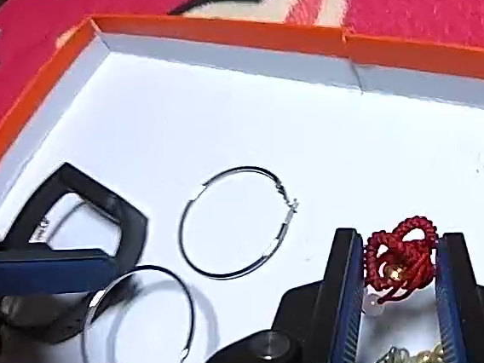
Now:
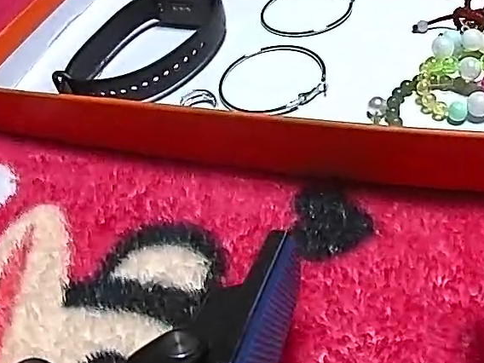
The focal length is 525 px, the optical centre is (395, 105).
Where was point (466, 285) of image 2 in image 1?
out of view
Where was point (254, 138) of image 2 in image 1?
out of view
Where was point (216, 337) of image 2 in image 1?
on the gripper
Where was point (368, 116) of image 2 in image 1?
out of view
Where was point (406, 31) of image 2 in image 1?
hidden
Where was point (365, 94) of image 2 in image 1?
out of view
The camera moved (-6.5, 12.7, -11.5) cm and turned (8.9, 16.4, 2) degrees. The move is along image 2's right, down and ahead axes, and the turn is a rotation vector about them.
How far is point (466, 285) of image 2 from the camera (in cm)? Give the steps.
Match in image 1: out of view, so can't triangulate
Estimated depth ≈ 15.5 cm
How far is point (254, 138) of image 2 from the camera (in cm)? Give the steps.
Match in image 1: out of view, so can't triangulate
Estimated depth ≈ 17.8 cm
